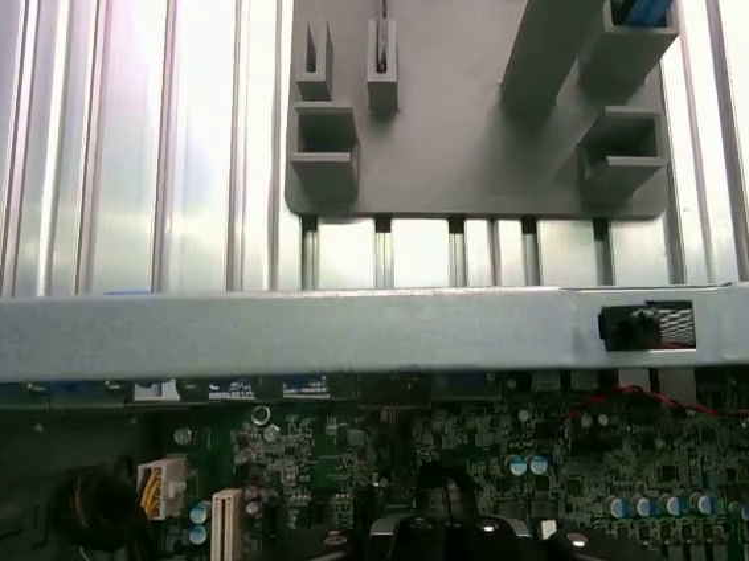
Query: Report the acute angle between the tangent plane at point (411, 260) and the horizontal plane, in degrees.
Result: 2 degrees
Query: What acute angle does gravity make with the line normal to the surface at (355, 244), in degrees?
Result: 0 degrees
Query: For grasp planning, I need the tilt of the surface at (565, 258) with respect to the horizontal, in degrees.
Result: 1 degree
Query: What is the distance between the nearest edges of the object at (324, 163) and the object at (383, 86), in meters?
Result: 0.023 metres
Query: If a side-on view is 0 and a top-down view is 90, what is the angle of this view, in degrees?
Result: 76 degrees
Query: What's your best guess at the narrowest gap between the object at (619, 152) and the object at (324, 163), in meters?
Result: 0.116 metres
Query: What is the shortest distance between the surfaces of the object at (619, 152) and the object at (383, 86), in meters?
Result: 0.099 metres
